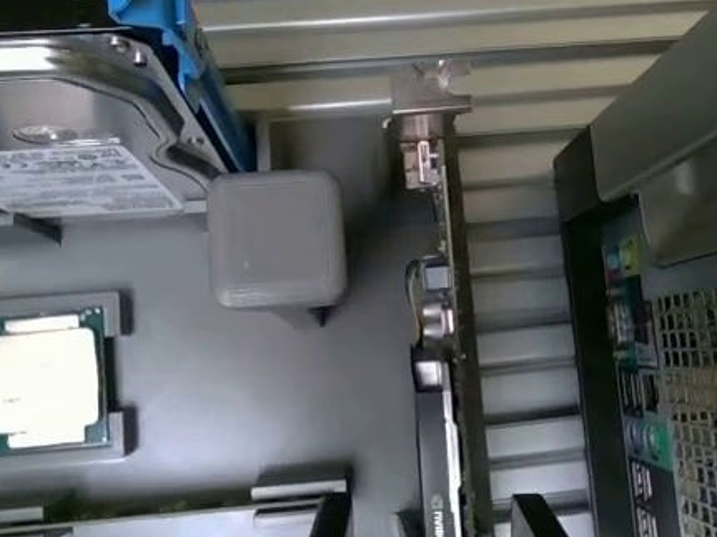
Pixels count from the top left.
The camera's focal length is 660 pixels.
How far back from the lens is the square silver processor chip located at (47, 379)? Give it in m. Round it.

The square silver processor chip located at (47, 379) is at a depth of 0.26 meters.

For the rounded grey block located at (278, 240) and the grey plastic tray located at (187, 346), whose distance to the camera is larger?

Measured from the camera, the farther of the rounded grey block located at (278, 240) and the grey plastic tray located at (187, 346) is the grey plastic tray.

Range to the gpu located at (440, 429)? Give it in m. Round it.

The z-distance from the camera to the gpu located at (440, 429) is 0.19 meters.

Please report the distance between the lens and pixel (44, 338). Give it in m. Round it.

The distance between the lens and pixel (44, 338) is 0.26 meters.

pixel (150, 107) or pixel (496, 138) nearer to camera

Depth-wise, of pixel (150, 107) and pixel (496, 138), the nearer is pixel (150, 107).

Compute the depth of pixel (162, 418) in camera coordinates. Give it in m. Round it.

Pixel (162, 418) lies at roughly 0.27 meters from the camera.

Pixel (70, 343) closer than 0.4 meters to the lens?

yep

